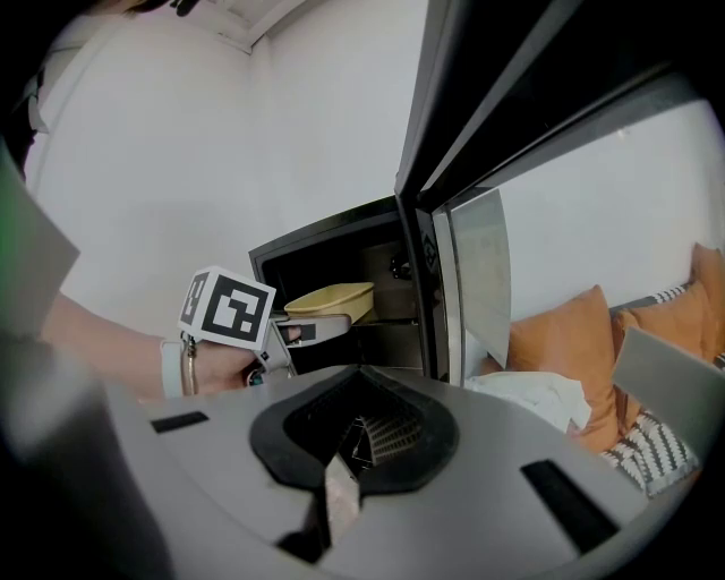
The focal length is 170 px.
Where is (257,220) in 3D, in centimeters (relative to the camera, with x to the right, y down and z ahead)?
(-49.5, -31.0, 70.4)

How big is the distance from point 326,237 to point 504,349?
10.25 inches

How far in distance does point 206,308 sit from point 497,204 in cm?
21.8

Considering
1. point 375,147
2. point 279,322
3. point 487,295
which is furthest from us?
point 375,147

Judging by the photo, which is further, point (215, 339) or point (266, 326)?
point (266, 326)

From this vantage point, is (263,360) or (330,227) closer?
(263,360)

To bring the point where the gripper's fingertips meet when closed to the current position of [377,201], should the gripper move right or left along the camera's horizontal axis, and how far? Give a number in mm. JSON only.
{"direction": "right", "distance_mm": 27}

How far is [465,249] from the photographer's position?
12.7 centimetres

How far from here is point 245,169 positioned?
63.7 centimetres

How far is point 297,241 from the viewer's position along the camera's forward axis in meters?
0.290

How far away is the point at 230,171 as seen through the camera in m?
0.570

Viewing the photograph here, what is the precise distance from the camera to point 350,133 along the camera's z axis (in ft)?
1.689

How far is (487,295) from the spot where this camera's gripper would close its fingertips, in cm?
10.6

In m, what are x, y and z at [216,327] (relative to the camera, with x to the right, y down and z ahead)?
(-0.125, 0.036, 0.119)

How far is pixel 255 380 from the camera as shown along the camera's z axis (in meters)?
0.153

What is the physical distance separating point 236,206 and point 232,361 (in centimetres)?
76.5

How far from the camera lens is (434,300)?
16.5cm

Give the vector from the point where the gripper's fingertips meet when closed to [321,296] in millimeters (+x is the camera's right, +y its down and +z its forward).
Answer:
(-82, -32, 252)

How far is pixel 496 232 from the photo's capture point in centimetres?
8.2

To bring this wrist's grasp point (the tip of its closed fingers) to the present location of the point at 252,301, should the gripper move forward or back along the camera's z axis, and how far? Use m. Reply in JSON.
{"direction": "forward", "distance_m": 0.041}

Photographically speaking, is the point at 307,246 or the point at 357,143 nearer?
the point at 307,246

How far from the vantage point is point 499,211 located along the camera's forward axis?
0.075 m

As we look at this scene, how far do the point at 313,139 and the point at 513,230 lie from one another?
816mm

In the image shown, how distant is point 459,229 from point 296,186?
75.0 centimetres

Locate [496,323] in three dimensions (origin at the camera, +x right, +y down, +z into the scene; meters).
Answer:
(0.090, 0.025, 0.097)

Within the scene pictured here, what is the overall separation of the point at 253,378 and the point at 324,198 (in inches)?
25.69

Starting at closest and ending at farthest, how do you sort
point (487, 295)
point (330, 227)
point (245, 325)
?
point (487, 295), point (245, 325), point (330, 227)
